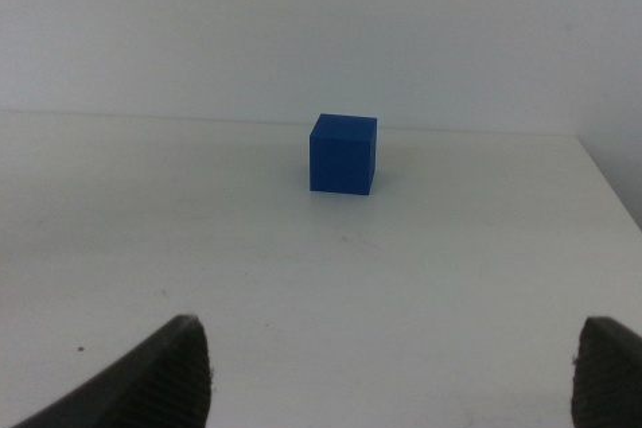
How far would my fingertips travel in a straight line to get to the blue cube located at (343, 133) (cm)? 38.0
